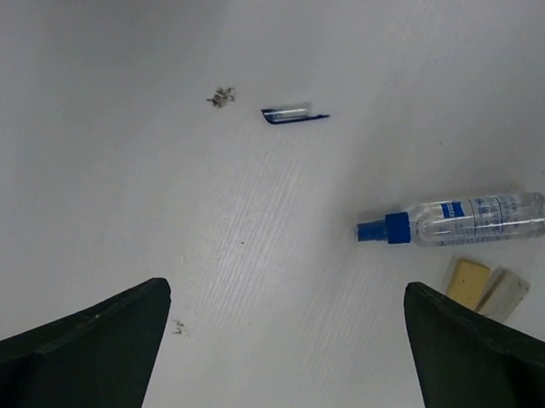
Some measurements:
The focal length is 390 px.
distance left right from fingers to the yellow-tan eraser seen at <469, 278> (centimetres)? right 13.1
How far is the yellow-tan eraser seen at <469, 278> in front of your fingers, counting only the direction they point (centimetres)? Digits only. 8.2
